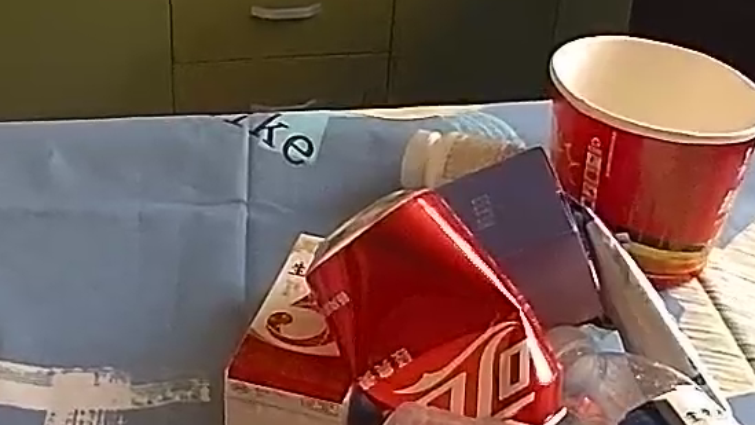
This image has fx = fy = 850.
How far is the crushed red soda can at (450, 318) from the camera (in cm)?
34.4
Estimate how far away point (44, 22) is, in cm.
162.5
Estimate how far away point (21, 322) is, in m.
0.421
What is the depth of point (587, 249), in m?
0.367
